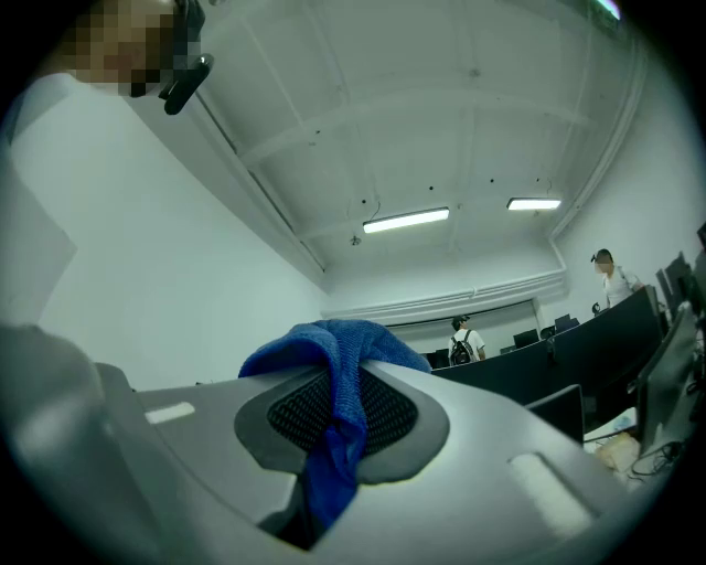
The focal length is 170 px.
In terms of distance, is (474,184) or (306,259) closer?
(474,184)

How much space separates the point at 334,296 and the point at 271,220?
74.91 inches

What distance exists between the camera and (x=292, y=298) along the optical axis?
225.9 centimetres

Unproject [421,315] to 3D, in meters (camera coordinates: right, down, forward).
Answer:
(1.249, 0.663, 2.824)

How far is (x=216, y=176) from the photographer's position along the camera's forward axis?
58.15 inches

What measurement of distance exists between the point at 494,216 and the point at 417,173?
1.75 meters

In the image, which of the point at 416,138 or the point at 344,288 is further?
the point at 344,288

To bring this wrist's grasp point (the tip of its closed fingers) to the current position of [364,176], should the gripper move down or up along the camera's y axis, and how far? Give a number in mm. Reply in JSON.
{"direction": "up", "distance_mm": 1494}

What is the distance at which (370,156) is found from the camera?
1.89 m

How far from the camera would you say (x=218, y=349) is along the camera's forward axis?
1045 mm

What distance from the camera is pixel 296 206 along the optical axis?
2592 millimetres

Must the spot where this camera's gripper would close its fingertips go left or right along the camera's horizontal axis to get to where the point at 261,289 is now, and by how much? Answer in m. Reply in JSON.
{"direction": "left", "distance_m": 0.991}

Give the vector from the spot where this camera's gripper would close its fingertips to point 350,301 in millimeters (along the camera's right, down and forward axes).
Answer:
(-32, 422, 3201)

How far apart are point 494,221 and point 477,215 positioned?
1.473ft

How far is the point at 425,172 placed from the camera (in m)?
2.03

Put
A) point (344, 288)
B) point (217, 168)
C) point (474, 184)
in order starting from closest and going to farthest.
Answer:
point (217, 168) < point (474, 184) < point (344, 288)

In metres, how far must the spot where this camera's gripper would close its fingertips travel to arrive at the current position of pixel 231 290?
1.62

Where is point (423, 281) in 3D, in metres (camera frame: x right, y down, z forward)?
(1.337, 0.073, 3.007)

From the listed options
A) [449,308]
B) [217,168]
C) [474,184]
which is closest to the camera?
[217,168]

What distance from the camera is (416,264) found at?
3189 mm

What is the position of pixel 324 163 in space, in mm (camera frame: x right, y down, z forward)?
(-367, -1538, 1979)

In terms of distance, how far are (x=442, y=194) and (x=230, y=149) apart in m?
3.04

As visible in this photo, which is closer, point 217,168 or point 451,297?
point 217,168

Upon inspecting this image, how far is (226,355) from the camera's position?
109.3 cm

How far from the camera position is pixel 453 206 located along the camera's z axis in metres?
2.38

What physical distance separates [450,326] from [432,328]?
341 mm

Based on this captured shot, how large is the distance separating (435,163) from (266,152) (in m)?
2.22
